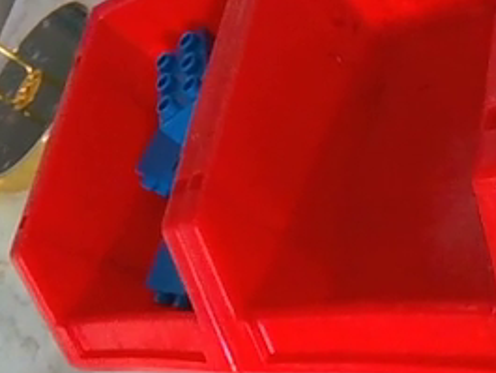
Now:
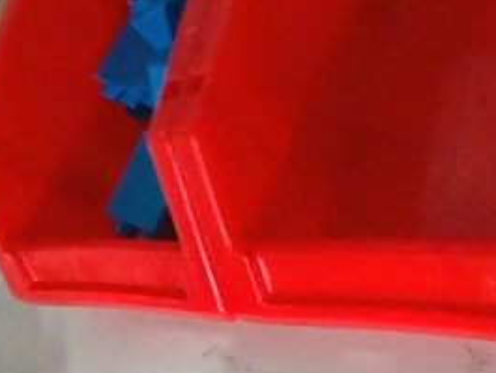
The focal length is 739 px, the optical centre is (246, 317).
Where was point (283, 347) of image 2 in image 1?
out of view
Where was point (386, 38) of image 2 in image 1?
[377, 124]
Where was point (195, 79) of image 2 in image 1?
[197, 177]
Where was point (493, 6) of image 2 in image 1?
[465, 91]
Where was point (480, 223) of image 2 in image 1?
[455, 283]
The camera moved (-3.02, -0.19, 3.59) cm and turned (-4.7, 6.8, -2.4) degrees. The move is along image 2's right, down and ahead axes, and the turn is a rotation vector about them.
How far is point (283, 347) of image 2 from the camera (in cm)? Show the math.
In image 1: out of view, so can't triangulate
Depth ~ 26.7 cm
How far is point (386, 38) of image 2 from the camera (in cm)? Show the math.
In image 1: (377, 124)
Lens distortion: small
Without the rotation = (377, 124) rotated by (4.7, -6.8, 2.4) degrees = (299, 65)
Shift in x = 299 - 386 = -87 px
Pixels from centre = 299 - 246 = 53 px
Depth = (focal length * move right - pixels from centre * move ahead) / shift = (739 * (-3.02) - 53 * 3.59) / (-87) = (-2231.78 - 190.27) / (-87) = -2422.05 / (-87) = 27.8 cm
